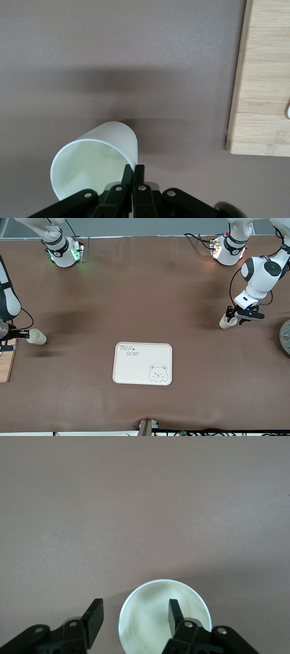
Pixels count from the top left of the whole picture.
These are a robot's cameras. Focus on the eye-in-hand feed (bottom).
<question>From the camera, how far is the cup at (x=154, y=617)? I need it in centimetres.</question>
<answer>about 21.3 cm</answer>
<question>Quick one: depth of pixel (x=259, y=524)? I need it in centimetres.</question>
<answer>about 23.8 cm</answer>
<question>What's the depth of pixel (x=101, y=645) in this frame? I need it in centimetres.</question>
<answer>about 22.0 cm</answer>
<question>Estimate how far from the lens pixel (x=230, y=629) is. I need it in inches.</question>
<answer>about 4.1 in</answer>
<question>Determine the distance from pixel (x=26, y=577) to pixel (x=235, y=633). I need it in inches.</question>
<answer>about 9.7 in</answer>
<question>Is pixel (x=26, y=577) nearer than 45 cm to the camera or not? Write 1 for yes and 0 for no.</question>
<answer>1</answer>
